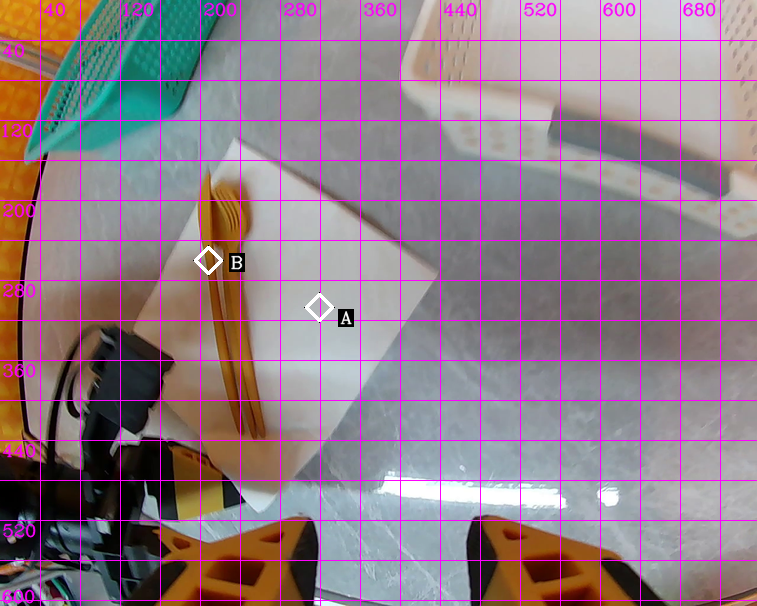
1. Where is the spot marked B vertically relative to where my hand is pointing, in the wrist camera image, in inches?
up 0.3 inches
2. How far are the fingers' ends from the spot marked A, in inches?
about 6.7 inches
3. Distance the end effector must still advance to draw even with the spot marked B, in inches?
about 7.7 inches
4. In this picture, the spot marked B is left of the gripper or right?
left
